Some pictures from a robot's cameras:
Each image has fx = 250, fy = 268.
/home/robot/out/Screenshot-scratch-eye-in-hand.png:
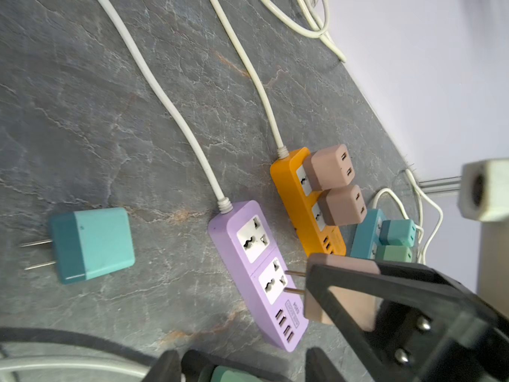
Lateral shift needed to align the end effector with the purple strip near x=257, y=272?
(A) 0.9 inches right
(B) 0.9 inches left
(A)
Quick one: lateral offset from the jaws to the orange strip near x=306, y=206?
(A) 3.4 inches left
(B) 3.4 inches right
(B)
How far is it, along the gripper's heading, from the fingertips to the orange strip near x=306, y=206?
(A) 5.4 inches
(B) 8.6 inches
(B)
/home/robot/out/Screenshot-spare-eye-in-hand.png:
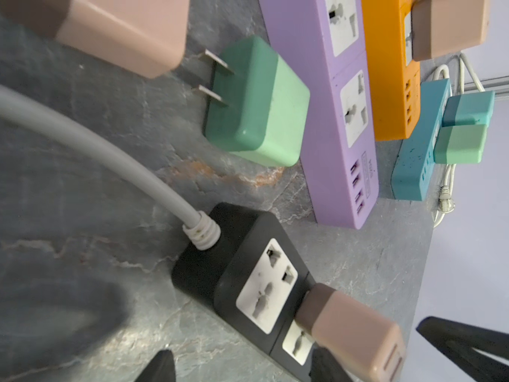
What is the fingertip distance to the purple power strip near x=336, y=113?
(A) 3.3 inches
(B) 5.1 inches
(B)
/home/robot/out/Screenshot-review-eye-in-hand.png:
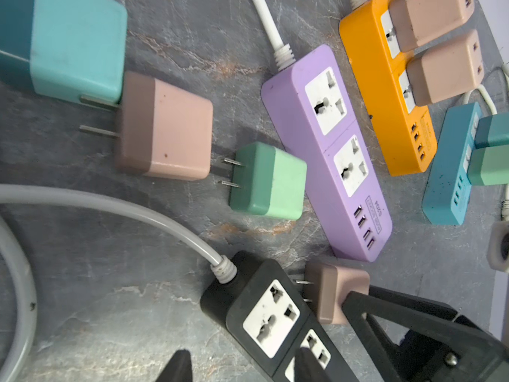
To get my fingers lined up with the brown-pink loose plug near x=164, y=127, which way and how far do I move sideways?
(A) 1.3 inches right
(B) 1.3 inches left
(B)
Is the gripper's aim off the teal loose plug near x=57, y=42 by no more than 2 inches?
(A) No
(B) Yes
(A)
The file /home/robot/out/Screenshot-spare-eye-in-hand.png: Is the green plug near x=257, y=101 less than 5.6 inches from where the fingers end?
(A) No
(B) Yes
(B)
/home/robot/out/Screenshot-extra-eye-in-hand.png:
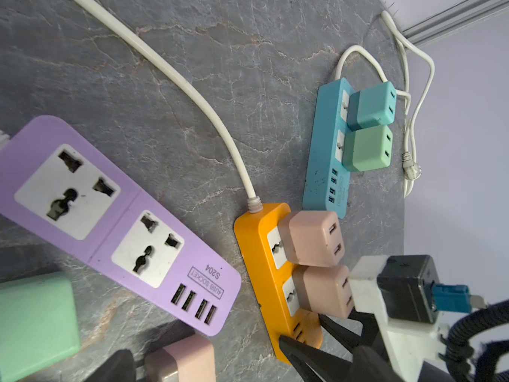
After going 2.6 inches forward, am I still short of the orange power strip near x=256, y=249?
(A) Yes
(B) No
(A)
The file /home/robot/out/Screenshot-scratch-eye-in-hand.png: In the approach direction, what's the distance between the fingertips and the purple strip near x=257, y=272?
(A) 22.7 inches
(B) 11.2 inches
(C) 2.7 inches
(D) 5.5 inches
(D)
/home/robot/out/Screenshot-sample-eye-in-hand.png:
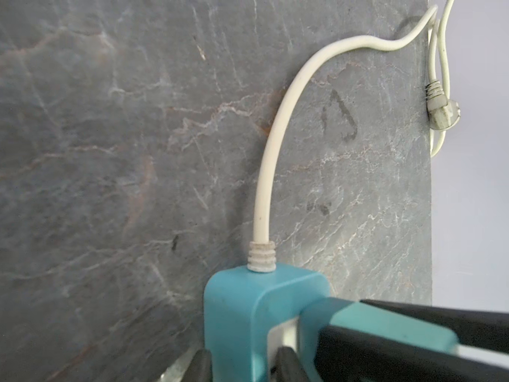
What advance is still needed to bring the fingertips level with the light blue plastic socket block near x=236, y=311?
0.3 inches
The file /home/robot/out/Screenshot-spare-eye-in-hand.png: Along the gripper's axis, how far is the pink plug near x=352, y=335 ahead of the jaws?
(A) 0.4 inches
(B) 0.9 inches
(B)
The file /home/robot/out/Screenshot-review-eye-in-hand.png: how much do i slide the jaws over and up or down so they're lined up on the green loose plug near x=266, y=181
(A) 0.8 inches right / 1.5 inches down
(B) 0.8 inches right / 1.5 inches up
(B)
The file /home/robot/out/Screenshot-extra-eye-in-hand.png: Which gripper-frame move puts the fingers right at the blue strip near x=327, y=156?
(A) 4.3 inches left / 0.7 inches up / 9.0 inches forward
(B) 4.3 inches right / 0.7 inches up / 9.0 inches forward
(B)
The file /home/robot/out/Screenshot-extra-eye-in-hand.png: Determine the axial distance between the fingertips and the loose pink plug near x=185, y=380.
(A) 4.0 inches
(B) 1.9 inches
(B)
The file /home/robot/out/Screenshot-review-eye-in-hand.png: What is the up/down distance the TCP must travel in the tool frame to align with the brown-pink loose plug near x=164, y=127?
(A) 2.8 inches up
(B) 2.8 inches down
(A)
